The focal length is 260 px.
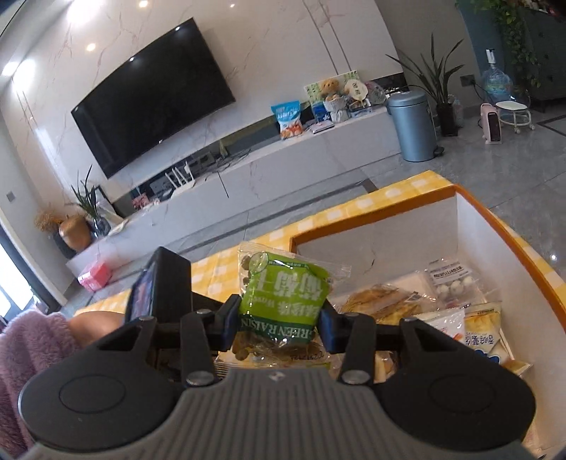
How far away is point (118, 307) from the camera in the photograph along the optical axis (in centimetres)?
56.0

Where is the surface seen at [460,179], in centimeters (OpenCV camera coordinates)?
(90.6, -28.8, 110.3)

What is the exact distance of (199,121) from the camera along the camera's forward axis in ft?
5.813

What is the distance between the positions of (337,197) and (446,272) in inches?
48.42

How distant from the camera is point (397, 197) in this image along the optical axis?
17.39 inches

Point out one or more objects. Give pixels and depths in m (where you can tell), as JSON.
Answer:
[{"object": "green raisin bag", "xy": [283, 297], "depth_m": 0.117}, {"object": "orange box", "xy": [509, 234]}]

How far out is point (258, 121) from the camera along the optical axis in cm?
178.0

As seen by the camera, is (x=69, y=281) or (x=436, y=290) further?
(x=69, y=281)

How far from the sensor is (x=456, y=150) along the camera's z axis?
52.31 inches

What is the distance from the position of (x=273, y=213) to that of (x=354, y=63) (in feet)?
3.983

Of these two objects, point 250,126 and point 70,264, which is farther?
point 70,264

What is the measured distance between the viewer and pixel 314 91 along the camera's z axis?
1.627 m

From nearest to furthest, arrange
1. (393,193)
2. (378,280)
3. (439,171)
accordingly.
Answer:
(378,280), (393,193), (439,171)

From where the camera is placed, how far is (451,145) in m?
1.403

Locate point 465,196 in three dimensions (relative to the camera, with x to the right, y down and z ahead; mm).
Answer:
(204, -45, 241)

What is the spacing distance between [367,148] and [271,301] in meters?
1.674

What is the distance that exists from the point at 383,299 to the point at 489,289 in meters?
0.128

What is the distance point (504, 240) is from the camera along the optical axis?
17.4 cm
